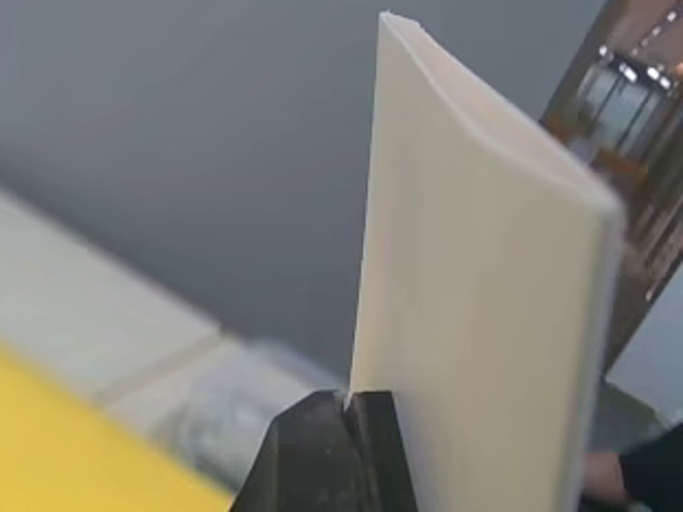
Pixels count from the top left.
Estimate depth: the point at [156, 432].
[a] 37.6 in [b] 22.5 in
b
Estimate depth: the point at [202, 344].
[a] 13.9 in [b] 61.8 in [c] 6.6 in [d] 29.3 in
d
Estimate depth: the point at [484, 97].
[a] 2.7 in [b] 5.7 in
a
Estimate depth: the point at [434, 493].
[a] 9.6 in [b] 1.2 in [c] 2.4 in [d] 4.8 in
c
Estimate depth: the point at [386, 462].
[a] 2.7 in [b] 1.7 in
a
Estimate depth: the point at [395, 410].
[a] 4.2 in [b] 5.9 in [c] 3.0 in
c
